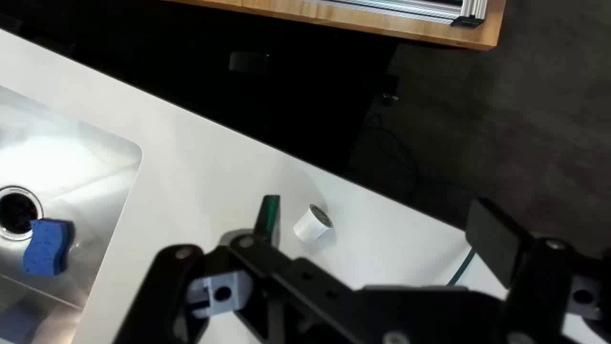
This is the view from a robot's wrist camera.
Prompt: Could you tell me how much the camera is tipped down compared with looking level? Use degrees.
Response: 83 degrees.

